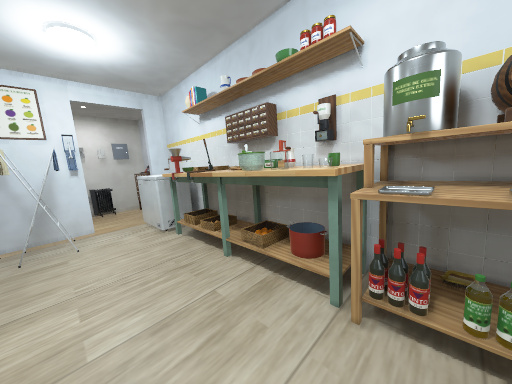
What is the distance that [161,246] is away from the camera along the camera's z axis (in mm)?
2481

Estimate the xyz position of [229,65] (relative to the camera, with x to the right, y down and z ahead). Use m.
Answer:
(-0.320, -1.528, 2.418)

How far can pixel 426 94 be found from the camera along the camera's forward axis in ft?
3.142

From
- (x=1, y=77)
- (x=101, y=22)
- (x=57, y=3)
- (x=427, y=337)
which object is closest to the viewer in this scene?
(x=427, y=337)

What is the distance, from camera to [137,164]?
16.574ft

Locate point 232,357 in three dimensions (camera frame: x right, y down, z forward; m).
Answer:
(-0.116, 0.817, 0.988)

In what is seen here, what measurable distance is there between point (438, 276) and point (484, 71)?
1.188 meters

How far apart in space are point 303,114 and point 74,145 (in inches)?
133.76

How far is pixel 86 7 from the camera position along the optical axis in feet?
5.525

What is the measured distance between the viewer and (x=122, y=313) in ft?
4.431

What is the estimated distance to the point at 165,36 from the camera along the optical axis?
2122 mm

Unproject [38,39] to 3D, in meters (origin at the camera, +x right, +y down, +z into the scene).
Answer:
(-2.206, -1.547, 2.031)

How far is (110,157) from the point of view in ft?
15.253

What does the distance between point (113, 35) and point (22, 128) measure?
1894mm

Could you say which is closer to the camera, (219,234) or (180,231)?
(219,234)

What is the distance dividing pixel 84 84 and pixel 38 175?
150.2cm

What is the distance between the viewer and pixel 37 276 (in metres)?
1.942

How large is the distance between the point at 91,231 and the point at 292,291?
3.411 meters

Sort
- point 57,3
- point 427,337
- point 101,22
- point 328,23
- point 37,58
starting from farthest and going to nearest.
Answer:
1. point 37,58
2. point 101,22
3. point 57,3
4. point 328,23
5. point 427,337

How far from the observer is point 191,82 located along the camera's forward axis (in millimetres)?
3050

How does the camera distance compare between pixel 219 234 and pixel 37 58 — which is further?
pixel 37 58

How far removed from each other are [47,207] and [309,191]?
3417 millimetres

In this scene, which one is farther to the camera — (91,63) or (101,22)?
(91,63)
